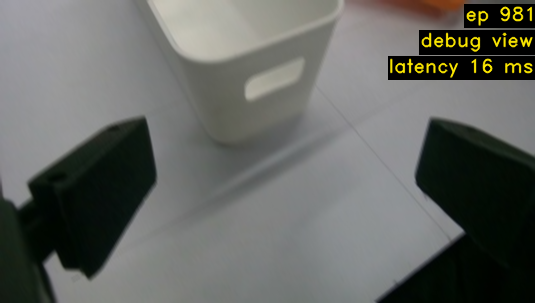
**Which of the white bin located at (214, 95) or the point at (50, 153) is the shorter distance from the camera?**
The white bin located at (214, 95) is closest.

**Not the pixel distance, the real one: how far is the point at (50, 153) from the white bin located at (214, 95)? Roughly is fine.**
~149 millimetres

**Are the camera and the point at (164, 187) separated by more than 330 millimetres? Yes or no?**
No

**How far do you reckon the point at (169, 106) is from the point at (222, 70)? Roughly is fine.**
Just about 113 millimetres.

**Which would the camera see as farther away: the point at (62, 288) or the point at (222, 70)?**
That's the point at (62, 288).

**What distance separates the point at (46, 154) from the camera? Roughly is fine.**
Estimated at 204 millimetres.

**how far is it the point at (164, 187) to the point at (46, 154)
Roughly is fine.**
I get 97 millimetres.

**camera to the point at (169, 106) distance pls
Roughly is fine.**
Estimated at 228 millimetres.

